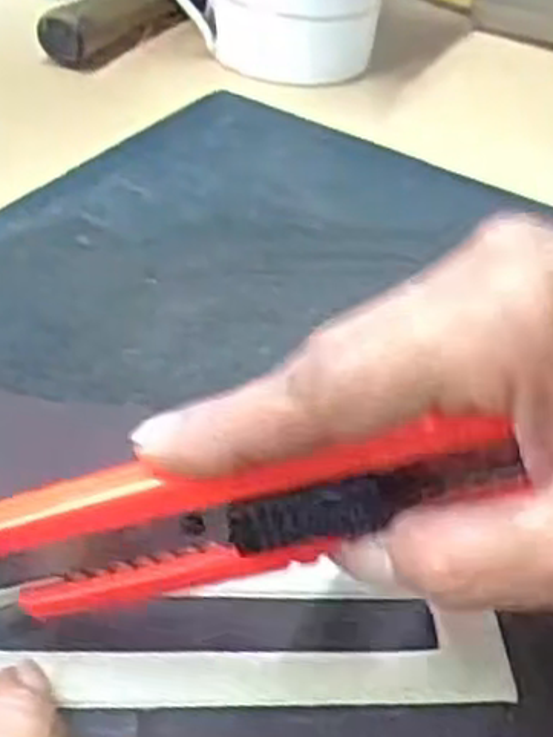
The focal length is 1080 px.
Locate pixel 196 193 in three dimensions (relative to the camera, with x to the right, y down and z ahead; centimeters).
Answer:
(-2.8, -6.1, 38.1)

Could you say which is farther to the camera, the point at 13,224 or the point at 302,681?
the point at 13,224

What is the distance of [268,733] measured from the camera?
218mm

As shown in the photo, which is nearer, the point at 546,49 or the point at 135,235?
the point at 135,235

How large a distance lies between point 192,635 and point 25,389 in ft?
0.306

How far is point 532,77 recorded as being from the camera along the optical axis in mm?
569

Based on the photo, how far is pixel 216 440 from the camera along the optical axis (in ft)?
0.657

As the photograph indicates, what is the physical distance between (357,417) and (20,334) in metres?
0.148

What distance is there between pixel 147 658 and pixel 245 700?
0.91 inches

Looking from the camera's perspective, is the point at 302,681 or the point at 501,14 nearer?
the point at 302,681

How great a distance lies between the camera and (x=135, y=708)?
0.219 m

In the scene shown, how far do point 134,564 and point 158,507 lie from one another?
0.060ft

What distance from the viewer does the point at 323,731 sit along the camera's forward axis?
220mm

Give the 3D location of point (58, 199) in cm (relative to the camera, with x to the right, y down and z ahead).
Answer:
(-7.5, -5.8, 36.9)

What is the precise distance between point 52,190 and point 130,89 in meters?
0.155

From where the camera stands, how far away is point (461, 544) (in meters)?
0.196

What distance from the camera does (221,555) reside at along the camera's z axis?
0.718 feet

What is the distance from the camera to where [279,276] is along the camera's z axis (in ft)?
1.147

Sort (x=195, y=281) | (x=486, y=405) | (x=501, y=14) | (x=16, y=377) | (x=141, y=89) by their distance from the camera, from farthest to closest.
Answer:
1. (x=501, y=14)
2. (x=141, y=89)
3. (x=195, y=281)
4. (x=16, y=377)
5. (x=486, y=405)

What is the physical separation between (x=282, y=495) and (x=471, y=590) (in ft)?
0.134

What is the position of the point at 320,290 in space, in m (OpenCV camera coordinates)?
(0.014, -0.025, 0.345)

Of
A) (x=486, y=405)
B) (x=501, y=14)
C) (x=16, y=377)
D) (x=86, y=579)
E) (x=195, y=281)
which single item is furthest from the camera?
(x=501, y=14)

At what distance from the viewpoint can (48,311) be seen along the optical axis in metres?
0.318
